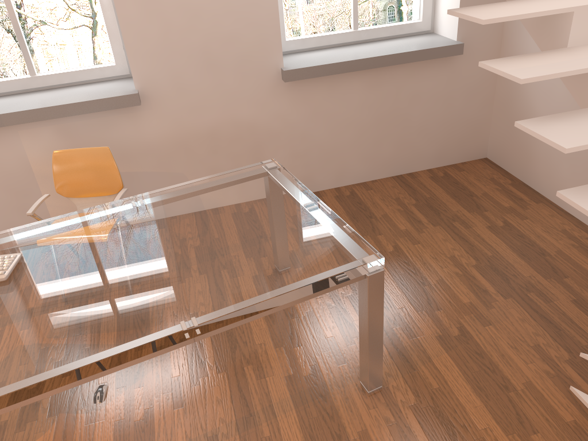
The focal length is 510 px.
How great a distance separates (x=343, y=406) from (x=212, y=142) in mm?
2069

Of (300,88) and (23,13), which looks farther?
(23,13)

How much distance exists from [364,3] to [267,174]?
11.9 feet

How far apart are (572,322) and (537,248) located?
0.66m

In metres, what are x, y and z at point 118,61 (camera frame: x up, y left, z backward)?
(1.09, 1.21, -3.49)

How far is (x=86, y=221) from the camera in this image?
2387 millimetres

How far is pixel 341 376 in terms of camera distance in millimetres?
2439

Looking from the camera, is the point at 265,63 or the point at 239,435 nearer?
the point at 239,435

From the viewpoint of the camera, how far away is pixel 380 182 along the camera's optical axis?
4063mm

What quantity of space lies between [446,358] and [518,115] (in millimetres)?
2167

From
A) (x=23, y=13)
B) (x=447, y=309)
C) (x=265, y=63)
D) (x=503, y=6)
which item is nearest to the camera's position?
(x=503, y=6)

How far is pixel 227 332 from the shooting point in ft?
9.04

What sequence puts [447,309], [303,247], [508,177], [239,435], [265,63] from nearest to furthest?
1. [303,247]
2. [239,435]
3. [447,309]
4. [265,63]
5. [508,177]

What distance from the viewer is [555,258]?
10.1ft

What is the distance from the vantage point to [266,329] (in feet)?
9.03

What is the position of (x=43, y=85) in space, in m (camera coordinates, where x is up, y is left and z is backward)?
(0.91, 1.69, -3.44)

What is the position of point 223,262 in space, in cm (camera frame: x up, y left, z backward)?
(-17, 28, -203)

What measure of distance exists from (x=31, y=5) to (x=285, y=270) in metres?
4.26

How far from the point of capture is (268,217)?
2.29m

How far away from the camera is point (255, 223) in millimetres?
2260

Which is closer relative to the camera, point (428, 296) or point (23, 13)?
point (428, 296)

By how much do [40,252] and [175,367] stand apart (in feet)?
2.84

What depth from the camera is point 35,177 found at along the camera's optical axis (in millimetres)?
3401
